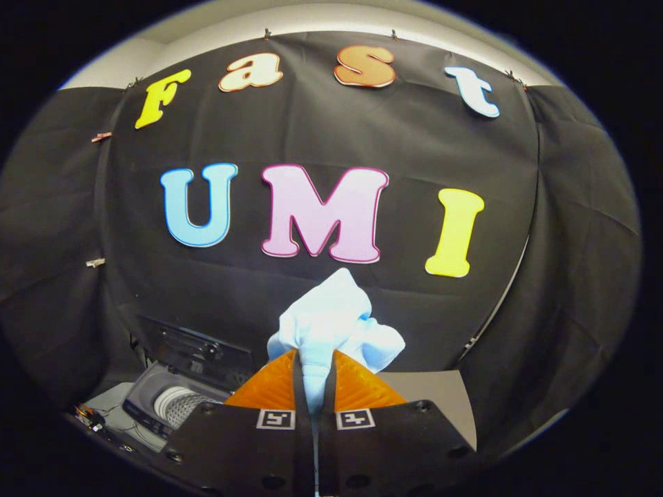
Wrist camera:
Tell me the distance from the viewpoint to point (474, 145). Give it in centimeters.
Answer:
about 52.6 cm
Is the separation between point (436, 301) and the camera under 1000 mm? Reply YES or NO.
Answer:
YES
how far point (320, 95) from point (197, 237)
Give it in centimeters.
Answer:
about 66.4 cm
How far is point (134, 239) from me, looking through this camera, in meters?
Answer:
about 0.697 m
